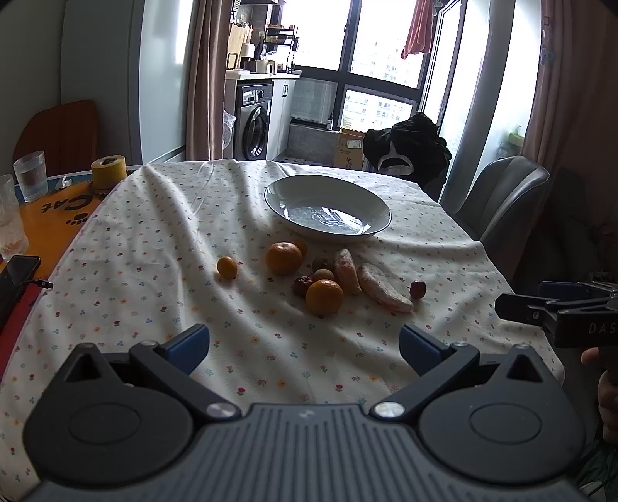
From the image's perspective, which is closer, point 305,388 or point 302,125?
point 305,388

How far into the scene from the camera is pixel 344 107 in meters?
2.695

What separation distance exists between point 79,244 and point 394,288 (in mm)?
458

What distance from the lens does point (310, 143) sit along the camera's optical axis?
111.98 inches

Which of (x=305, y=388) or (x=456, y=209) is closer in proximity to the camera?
(x=305, y=388)

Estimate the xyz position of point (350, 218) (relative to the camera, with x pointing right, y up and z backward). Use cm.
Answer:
(7.7, 6.7, -48.5)

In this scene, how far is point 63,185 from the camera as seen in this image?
46.8cm

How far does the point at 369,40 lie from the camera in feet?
7.135

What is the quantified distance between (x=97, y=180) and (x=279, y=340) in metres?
0.515

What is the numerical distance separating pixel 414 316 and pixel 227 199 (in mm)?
359

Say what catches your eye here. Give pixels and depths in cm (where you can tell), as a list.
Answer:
- phone (17,274)
- orange table part stand glasses (58,222)
- grey chair (502,201)
- empty white bowl (328,211): 49.6 cm
- yellow tape roll (109,171): 47.1 cm
- small kumquat (227,268): 32.7 cm

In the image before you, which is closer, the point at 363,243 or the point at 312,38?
the point at 363,243

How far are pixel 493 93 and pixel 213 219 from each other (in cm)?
140.8

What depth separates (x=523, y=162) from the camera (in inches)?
38.16

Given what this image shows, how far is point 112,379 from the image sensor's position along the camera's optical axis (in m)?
0.062

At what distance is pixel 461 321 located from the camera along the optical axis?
328 millimetres

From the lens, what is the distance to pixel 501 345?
29.8 centimetres

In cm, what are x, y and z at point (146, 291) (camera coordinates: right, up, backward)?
(-18.3, -3.9, -29.6)
